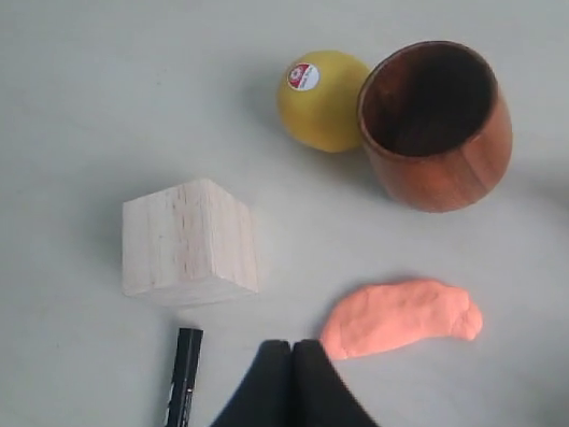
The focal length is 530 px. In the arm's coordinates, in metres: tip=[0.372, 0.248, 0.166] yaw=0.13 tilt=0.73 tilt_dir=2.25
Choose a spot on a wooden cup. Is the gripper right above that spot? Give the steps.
Wooden cup: at (432, 112)
Spot straight below the gripper: (427, 376)
Gap right in the picture ≈ 0.013 m
Gap up in the picture ≈ 0.144 m
Picture right, in the arm's axes = (cos(yaw), sin(yaw)) = (cos(0.13), sin(0.13)) = (0.992, 0.130)
Picture up, in the arm's axes = (-sin(yaw), cos(yaw)) = (-0.130, 0.992)
Move = gap right × picture right + gap up × picture up = 0.013 × (0.992, 0.130) + 0.144 × (-0.130, 0.992) = (-0.006, 0.145) m
Target = tip + move = (0.372, 0.248) + (-0.006, 0.145) = (0.366, 0.393) m
Distance to move = √((-0.006)² + 0.145²) = 0.145 m
Lined up (within 0.02 m)? 0.145 ≥ 0.02, so no
